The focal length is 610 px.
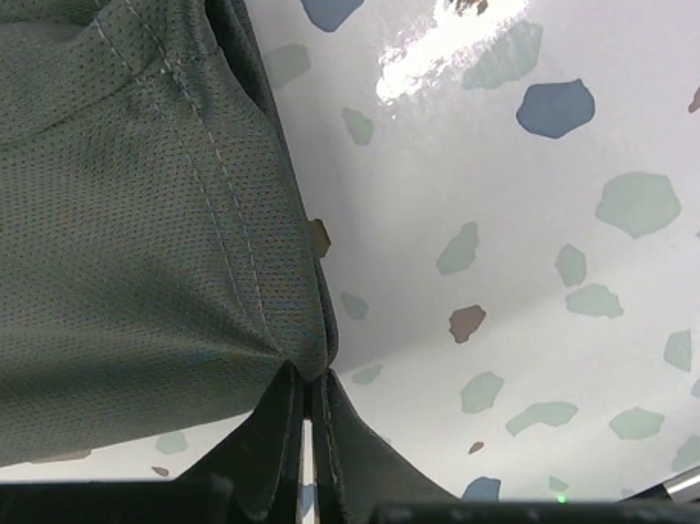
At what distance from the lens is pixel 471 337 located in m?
0.153

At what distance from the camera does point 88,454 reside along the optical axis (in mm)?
160

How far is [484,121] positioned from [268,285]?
57mm

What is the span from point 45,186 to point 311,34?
0.062 metres

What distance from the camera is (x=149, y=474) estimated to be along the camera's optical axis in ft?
0.542

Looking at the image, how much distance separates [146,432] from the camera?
155 millimetres

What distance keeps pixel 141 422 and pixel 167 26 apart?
0.317 ft

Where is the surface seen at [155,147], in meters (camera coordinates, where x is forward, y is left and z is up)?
(0.121, 0.039, 0.023)

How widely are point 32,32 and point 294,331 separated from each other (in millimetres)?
79

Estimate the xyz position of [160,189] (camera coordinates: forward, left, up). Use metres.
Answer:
(0.125, 0.040, 0.015)

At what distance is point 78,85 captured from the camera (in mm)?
114

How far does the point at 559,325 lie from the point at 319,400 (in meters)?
0.070

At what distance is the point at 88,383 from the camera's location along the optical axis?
0.479 ft

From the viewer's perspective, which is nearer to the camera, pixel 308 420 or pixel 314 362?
pixel 308 420

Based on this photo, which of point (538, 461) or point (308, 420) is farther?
point (538, 461)

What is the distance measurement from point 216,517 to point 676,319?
0.153 m

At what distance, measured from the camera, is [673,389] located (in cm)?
16.7

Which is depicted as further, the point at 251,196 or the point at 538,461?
the point at 538,461

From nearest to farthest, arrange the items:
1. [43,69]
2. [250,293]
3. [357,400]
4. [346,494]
[346,494]
[43,69]
[250,293]
[357,400]

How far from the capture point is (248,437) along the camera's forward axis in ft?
0.312

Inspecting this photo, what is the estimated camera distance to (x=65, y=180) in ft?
0.402

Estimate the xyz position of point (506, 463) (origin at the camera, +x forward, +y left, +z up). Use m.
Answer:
(0.175, -0.046, -0.059)

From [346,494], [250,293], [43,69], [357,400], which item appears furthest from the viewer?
[357,400]
